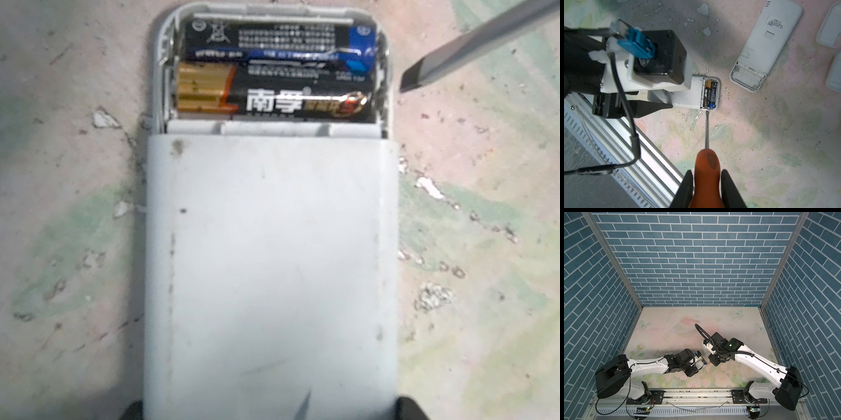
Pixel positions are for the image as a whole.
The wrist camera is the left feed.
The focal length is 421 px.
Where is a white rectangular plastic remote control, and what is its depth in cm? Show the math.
Pixel: (269, 271)
Edges: (146, 258), (396, 260)
Size in the image = sqrt((396 - 146)^2 + (260 - 258)^2) = 250 px
True size: about 5.2 cm
Depth = focal length * true size / size in the image = 421 * 5.2 / 250 = 8.8 cm
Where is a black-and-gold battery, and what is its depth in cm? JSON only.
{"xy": [269, 95], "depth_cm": 9.2}
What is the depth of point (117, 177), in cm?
9.9
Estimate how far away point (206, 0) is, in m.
0.10
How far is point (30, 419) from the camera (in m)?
0.09
